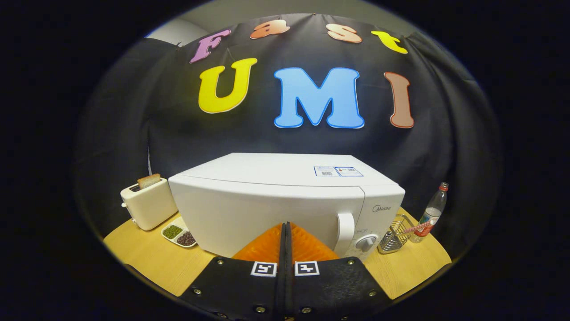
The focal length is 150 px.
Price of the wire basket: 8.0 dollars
- What distance separates the closed microwave at pixel (285,200) from the camera?
- Maybe 16.7 cm.
- Point (268,202) vs point (385,124): is the first one nearer the camera?
- yep
- From where the camera is, is point (281,87) the more distant one compared to point (319,172)?
- yep
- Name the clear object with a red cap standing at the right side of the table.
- A plastic bottle
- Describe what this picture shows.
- A gripper faces a white microwave on a wooden table, with a toaster, a divided tray, a wire basket and a bottle around it, and colorful letters reading "Fast UMI" on a black backdrop.
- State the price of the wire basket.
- 8.0 dollars
